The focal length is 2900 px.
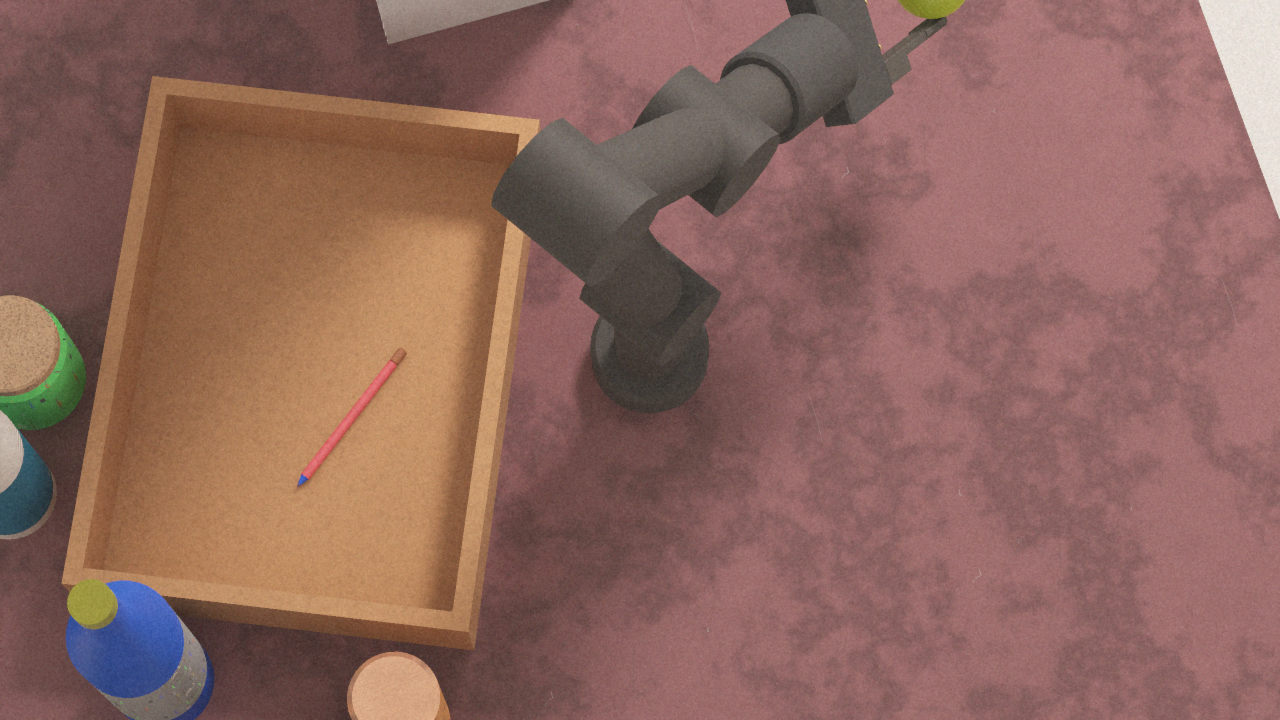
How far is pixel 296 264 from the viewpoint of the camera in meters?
2.259

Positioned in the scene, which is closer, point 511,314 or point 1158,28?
point 511,314

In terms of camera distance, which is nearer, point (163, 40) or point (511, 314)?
point (511, 314)

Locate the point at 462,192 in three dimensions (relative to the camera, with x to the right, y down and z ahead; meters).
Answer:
(-0.139, -0.132, 2.275)

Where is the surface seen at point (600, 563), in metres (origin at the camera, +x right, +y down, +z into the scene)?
(-0.030, 0.154, 2.195)

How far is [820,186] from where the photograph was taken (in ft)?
7.478

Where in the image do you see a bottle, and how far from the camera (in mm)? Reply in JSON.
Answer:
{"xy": [137, 651], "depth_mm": 1958}

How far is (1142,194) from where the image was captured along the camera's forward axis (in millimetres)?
2277

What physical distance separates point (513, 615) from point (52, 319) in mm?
409

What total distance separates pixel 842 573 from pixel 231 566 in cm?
46.3

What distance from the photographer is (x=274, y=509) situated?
2204 millimetres

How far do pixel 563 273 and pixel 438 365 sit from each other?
122 mm

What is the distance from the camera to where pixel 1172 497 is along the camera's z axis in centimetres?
220.9

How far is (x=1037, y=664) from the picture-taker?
2174 mm

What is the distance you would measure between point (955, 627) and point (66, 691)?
0.669m

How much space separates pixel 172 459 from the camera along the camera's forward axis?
2215mm

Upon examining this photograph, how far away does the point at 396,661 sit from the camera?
2.051 meters
